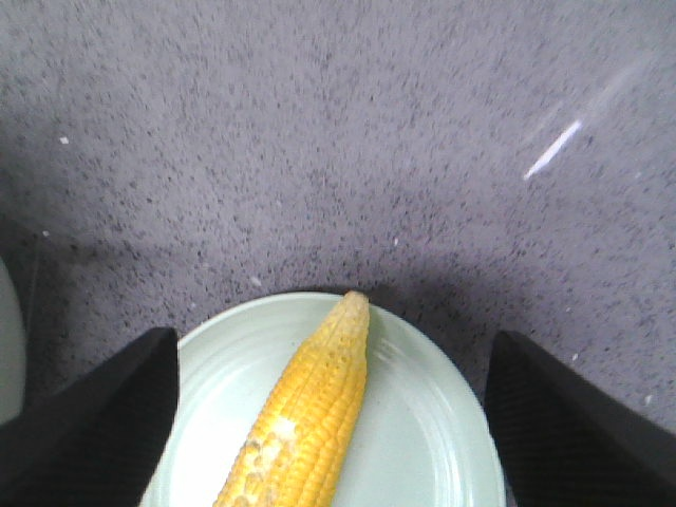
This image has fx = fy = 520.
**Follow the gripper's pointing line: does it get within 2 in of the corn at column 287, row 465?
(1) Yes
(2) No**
2

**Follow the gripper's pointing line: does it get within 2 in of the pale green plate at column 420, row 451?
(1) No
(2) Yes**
1

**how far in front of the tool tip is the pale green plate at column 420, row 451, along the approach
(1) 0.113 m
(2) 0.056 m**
1

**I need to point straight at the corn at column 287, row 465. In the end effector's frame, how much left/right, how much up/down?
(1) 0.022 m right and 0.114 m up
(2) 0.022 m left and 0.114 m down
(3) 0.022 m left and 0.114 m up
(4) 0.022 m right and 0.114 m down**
2

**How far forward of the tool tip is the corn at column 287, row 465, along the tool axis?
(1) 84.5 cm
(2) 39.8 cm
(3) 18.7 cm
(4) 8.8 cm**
4

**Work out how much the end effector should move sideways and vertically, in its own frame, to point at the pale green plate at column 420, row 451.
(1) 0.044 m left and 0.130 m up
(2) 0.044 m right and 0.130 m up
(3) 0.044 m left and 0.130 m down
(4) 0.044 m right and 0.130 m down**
4

